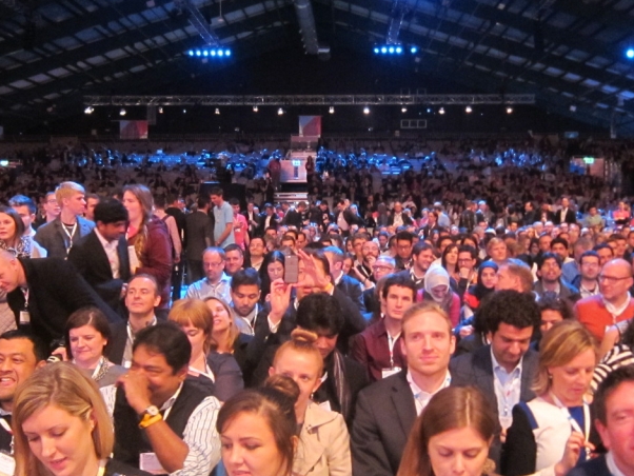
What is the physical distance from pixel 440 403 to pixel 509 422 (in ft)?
4.61

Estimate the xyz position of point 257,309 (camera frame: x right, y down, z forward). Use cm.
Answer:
(-37, 44, 514)

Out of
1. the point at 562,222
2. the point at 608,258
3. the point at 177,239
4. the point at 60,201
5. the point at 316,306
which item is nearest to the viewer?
the point at 316,306

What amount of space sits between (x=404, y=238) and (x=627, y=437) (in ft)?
17.8

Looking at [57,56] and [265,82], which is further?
[265,82]

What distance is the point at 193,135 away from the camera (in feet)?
102

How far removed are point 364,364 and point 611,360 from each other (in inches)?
48.5

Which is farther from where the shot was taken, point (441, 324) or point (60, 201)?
point (60, 201)

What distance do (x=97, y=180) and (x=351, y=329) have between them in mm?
23744

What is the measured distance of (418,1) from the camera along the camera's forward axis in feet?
71.5

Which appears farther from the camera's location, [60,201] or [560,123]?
[560,123]

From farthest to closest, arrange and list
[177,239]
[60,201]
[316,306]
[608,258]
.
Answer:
[177,239] > [608,258] > [60,201] > [316,306]

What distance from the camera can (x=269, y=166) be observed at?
2574 centimetres

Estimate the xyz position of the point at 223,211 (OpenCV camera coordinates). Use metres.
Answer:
(-1.03, -0.30, 9.24)

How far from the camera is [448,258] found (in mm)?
7200

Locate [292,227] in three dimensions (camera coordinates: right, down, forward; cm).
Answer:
(-28, -11, 934)

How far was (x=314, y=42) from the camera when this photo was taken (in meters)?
30.0

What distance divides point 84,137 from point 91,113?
1182 millimetres

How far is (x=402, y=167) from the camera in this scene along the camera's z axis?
90.7 ft

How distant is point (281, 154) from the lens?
29.1 meters

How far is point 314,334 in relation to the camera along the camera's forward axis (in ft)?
12.3

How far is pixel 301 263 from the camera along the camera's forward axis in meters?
5.39

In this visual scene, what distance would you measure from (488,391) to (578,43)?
18096 mm
